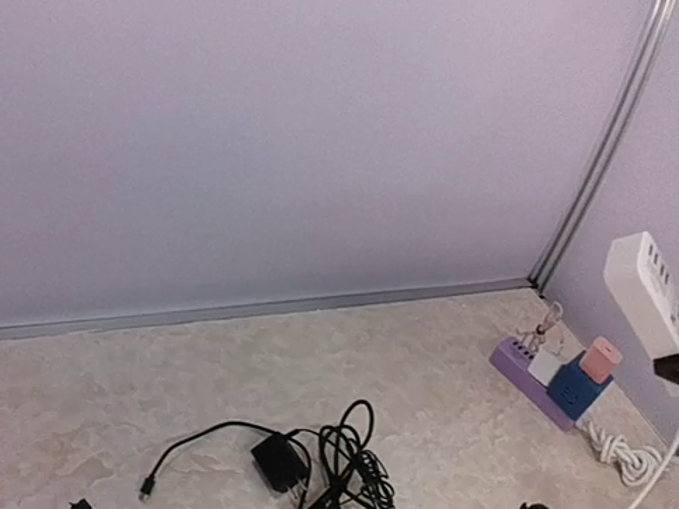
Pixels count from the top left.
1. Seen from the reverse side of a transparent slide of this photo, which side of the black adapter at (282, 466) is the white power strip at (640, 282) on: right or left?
Left.
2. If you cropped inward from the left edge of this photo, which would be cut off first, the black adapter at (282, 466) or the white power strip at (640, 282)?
The black adapter.
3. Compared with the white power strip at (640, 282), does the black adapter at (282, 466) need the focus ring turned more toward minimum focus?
No.
